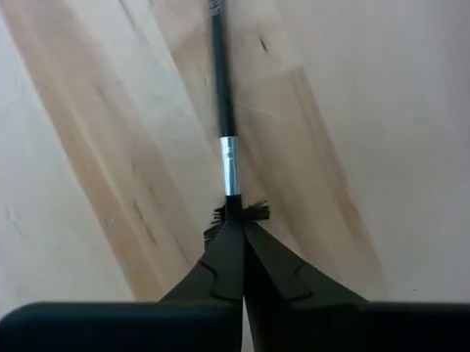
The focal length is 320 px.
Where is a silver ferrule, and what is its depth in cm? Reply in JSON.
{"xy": [227, 141], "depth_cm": 11.5}
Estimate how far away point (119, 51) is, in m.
0.109
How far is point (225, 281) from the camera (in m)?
0.065
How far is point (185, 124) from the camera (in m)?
0.114
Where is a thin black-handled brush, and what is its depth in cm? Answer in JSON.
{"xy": [230, 213], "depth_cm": 11.4}
